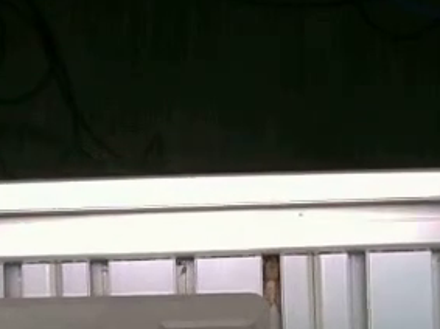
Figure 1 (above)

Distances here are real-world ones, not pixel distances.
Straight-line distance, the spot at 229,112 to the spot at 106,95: 0.223 m.
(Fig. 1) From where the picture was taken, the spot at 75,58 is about 1.130 m away.
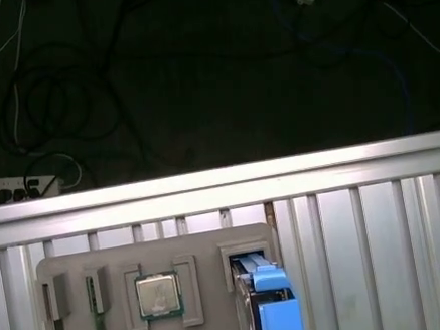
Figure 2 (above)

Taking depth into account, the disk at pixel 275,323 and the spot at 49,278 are 0.209 m apart.
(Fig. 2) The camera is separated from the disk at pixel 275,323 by 0.190 m.
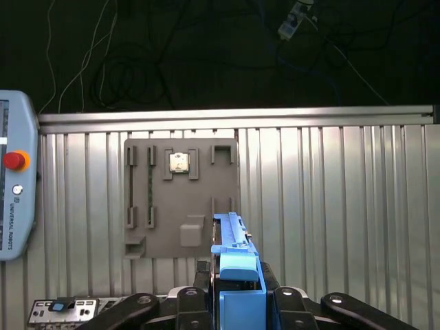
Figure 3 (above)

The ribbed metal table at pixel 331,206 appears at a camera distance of 0.507 m.
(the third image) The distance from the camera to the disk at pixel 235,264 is 0.128 m.
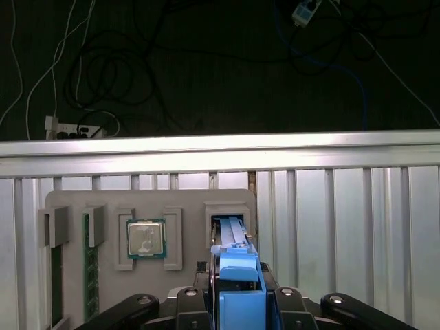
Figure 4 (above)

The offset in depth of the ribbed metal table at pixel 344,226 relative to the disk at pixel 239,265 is 0.151 m.
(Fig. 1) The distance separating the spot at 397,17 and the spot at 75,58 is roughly 0.592 m.
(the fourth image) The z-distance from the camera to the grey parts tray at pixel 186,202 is 0.267 m.
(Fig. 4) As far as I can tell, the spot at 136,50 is 1.095 m from the camera.
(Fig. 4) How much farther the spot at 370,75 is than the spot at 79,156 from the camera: 0.847 m.
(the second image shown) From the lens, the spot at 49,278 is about 0.318 m away.
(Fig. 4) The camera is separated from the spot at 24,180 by 0.273 m.
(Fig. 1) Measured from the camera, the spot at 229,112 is 1.132 m away.
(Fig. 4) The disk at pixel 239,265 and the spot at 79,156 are 0.219 m apart.
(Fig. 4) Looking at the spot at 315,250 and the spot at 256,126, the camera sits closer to the spot at 315,250.
